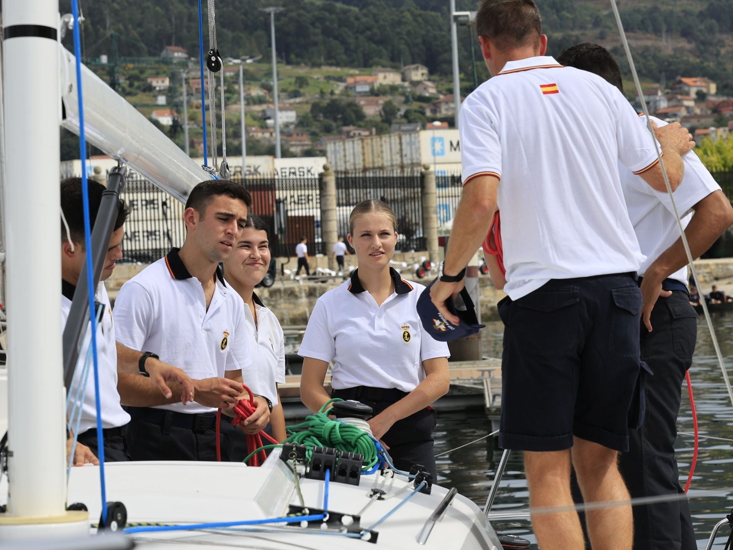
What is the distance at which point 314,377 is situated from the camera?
4.61 metres

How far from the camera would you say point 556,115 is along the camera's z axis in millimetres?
3085

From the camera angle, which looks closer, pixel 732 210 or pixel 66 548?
pixel 66 548

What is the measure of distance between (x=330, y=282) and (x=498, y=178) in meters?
25.9

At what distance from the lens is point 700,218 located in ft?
11.8

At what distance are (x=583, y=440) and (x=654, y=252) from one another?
2.99 ft

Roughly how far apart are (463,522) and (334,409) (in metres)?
0.76

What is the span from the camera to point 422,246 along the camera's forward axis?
34.6 meters

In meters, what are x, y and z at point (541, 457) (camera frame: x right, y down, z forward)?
(0.51, 0.53, 2.98)

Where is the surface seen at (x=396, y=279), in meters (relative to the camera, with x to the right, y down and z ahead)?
(0.14, 0.02, 4.60)

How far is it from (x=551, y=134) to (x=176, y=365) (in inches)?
70.7

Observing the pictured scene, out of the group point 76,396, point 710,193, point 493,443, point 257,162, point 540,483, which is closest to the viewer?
point 76,396

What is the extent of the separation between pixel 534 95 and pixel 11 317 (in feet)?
6.01

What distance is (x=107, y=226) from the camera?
2.53 meters

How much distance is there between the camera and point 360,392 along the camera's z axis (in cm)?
449

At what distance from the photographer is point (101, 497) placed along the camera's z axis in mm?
1978

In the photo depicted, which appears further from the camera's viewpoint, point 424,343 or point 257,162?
point 257,162

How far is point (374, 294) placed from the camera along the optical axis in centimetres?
457

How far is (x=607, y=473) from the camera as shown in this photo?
10.3 ft

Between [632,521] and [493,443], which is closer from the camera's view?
[632,521]

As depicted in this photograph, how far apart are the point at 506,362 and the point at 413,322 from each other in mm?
1486

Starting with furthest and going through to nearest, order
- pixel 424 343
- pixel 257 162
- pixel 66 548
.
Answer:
pixel 257 162
pixel 424 343
pixel 66 548

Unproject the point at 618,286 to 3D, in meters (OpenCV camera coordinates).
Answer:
(0.75, 0.03, 3.04)
